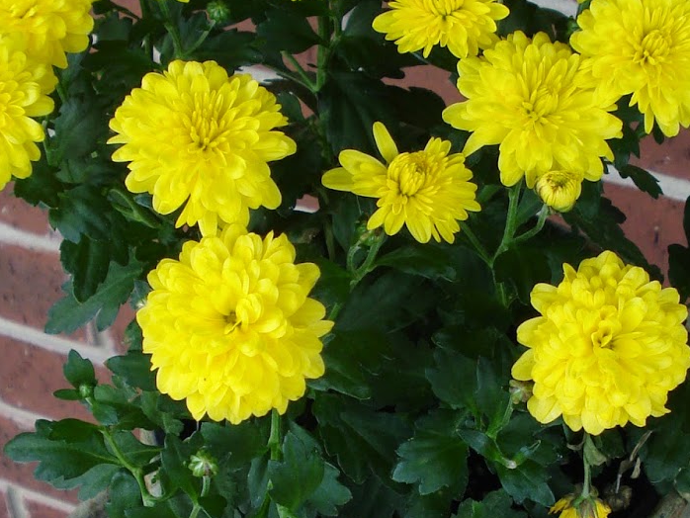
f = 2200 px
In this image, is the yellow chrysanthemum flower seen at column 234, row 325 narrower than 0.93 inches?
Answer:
No.
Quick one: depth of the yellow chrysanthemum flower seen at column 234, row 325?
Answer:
Around 620 millimetres.
